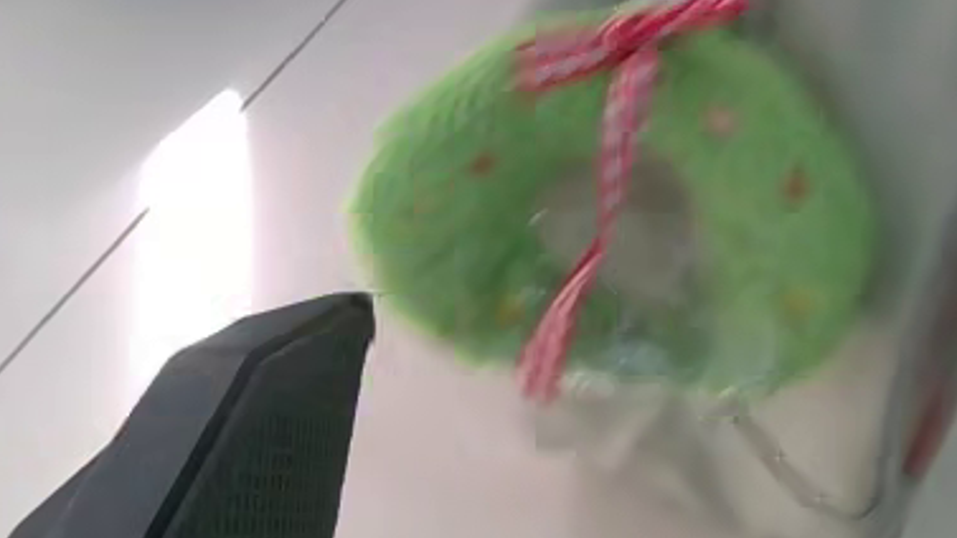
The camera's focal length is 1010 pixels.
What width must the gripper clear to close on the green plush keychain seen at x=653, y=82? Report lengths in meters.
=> Probably around 0.068 m.
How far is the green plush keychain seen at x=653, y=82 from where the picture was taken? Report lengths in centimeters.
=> The camera is 14.1 cm from the green plush keychain seen at x=653, y=82.
